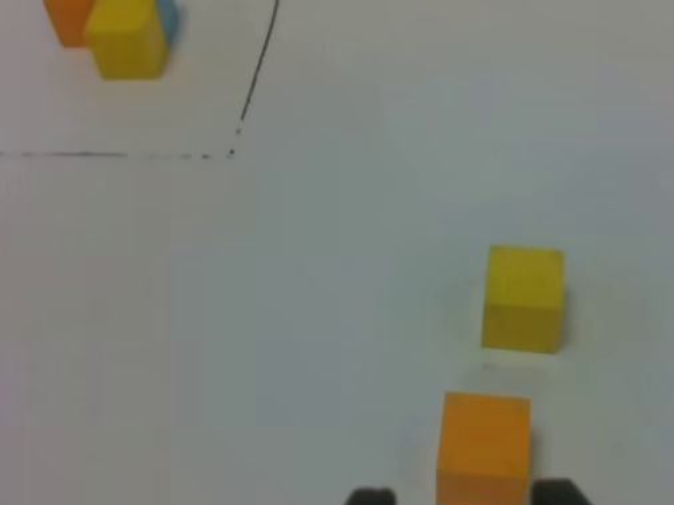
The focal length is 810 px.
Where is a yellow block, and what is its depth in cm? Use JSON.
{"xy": [524, 297], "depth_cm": 41.3}
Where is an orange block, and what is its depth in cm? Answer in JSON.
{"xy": [485, 452], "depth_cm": 36.2}
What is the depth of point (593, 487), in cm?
39.1
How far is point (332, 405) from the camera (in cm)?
42.0
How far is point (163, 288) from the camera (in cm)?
47.0
